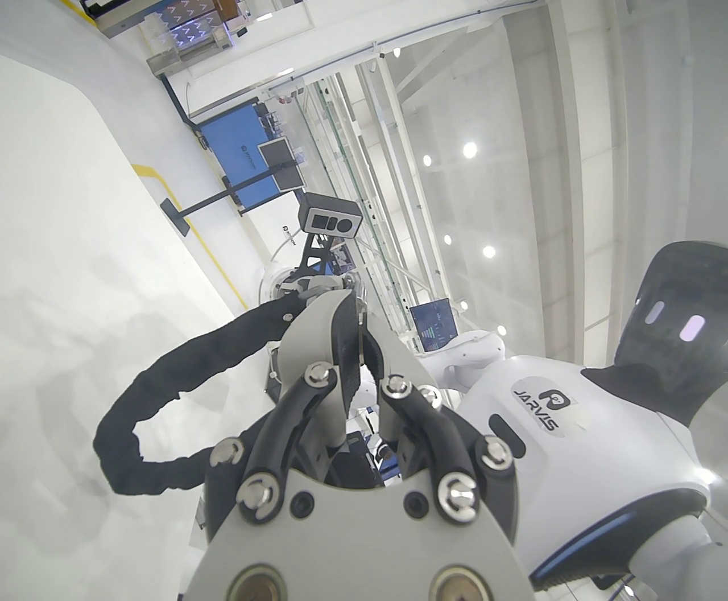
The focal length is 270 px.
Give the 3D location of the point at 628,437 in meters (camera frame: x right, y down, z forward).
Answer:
(0.307, 0.143, 0.286)

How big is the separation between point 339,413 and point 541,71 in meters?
5.246

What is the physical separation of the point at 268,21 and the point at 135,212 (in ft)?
14.673

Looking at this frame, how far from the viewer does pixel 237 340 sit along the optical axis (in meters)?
0.227

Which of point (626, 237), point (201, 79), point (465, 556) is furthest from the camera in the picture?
point (626, 237)

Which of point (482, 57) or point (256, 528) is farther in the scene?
point (482, 57)

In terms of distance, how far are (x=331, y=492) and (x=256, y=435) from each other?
0.032 m

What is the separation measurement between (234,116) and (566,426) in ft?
15.796

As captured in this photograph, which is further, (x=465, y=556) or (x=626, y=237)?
(x=626, y=237)

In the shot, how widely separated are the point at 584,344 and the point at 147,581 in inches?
239.66

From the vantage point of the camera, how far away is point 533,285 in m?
4.547

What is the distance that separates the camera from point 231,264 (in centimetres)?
322.6

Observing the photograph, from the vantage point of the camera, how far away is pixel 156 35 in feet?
9.556

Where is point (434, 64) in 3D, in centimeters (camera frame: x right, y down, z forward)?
(117.6, -390.2, 407.2)

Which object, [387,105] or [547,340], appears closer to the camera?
[387,105]

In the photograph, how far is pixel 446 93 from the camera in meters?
4.137

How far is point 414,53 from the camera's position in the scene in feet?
13.226

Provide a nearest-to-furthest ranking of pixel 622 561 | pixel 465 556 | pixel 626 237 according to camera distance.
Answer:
pixel 465 556 < pixel 622 561 < pixel 626 237

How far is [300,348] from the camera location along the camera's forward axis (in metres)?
0.103

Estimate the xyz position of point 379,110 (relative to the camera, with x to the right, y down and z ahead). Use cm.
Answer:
(32.7, -334.0, 440.2)

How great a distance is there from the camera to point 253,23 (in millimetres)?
3162

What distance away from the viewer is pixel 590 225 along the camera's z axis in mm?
3814

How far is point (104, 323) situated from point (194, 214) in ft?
10.092
